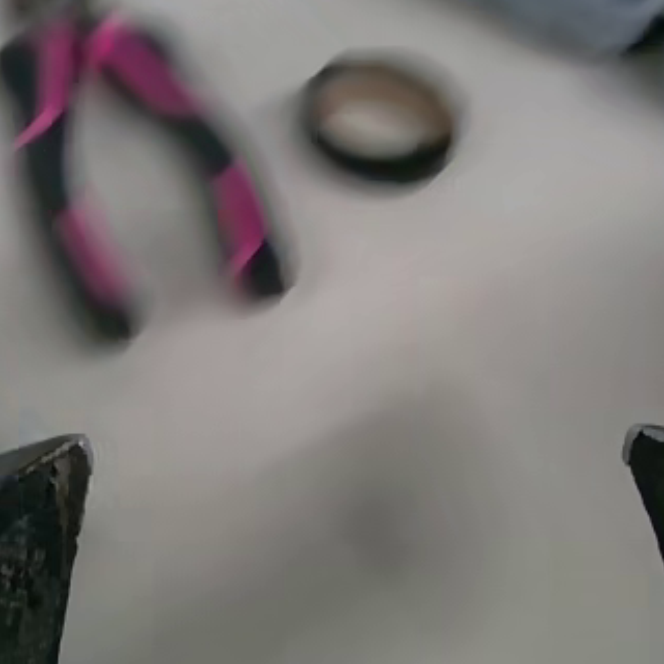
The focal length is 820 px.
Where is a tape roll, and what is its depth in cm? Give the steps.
Location: (355, 79)
Edges: (301, 109), (455, 128)
Size in pixels = √((455 - 301)² + (128 - 109)²) = 155 px
True size ≈ 4.1 cm
Depth = focal length · true size / size in pixels = 820 · 4.1 / 155 = 21.7 cm
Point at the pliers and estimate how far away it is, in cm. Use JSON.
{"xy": [69, 42], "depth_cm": 20.7}
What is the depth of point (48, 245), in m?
0.17
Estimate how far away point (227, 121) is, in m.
0.21
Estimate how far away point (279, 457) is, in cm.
15.5
